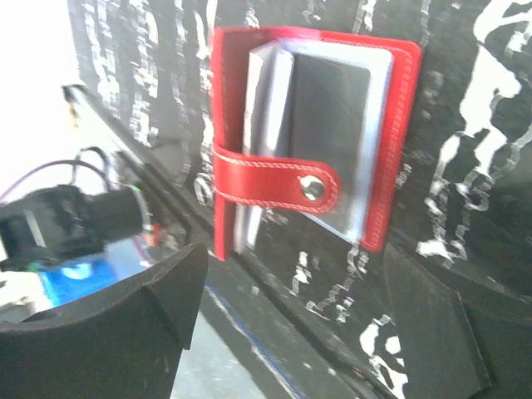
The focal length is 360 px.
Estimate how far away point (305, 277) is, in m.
0.257
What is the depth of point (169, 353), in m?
0.106
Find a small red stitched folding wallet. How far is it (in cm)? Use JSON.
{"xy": [315, 86], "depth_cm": 18.2}
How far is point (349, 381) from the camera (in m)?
0.259
